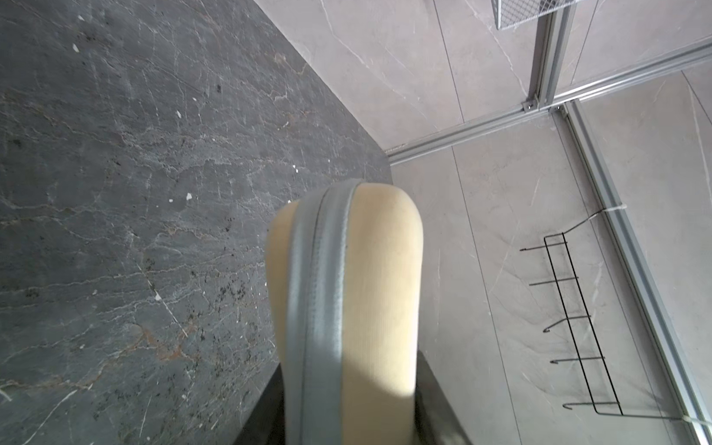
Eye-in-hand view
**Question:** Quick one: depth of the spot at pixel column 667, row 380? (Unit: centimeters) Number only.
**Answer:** 57.3

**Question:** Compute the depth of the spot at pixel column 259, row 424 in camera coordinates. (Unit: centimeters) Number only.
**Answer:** 7.1

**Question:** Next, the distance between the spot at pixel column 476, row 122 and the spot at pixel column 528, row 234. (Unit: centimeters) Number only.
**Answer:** 30.9

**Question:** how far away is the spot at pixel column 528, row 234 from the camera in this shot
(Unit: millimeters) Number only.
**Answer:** 724

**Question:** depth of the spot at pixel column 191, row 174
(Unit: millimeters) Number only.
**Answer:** 249

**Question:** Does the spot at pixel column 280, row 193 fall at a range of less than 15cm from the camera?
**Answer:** No.

